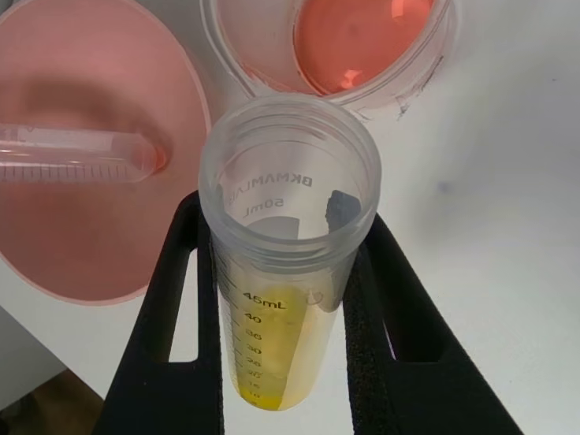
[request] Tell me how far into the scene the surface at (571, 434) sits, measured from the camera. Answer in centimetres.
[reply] The camera is 26.5cm from the surface at (571, 434).
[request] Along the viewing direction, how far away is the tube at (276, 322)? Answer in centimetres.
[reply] 11.5cm.
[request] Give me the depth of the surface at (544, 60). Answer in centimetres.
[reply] 24.1cm.
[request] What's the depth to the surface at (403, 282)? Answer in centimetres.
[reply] The depth is 9.5cm.
